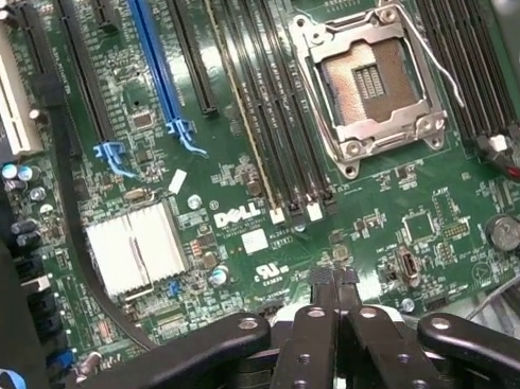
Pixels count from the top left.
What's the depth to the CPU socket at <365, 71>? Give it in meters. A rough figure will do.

approximately 0.25 m

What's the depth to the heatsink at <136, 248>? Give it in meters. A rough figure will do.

approximately 0.23 m

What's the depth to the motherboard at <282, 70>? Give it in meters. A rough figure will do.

approximately 0.25 m

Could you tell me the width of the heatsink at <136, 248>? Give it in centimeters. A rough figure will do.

approximately 5 cm

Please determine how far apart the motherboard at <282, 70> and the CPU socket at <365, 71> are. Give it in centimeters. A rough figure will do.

approximately 5 cm

